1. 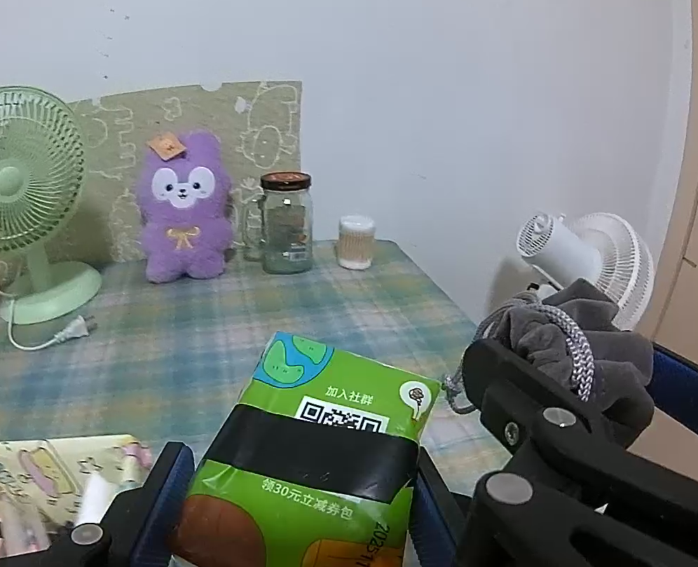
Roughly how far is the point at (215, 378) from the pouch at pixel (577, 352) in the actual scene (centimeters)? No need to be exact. 37 centimeters.
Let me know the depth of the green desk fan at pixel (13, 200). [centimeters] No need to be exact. 38 centimeters.
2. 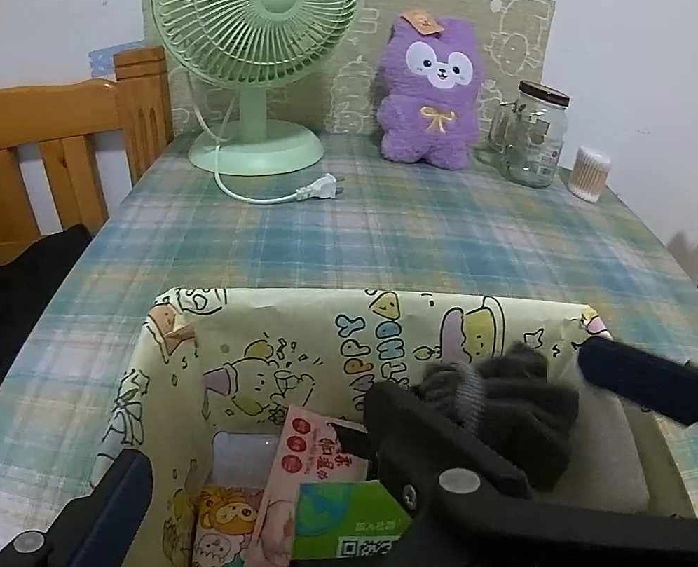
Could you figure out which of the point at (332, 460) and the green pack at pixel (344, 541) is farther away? The point at (332, 460).
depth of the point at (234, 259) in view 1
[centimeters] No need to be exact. 68 centimeters.
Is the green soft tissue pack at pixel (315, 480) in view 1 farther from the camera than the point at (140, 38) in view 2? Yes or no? No.
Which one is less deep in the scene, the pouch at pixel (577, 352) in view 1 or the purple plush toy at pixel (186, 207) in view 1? The pouch.
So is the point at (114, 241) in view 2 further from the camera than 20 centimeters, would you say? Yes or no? Yes.
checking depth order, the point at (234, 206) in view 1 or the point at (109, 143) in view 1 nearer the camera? The point at (109, 143) in view 1.
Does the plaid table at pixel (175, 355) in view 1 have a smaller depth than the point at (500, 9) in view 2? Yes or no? Yes.
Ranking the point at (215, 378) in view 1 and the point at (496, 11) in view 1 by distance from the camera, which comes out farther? The point at (496, 11) in view 1.
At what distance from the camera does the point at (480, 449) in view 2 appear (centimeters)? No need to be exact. 7 centimeters.
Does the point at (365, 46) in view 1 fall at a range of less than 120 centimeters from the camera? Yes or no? Yes.
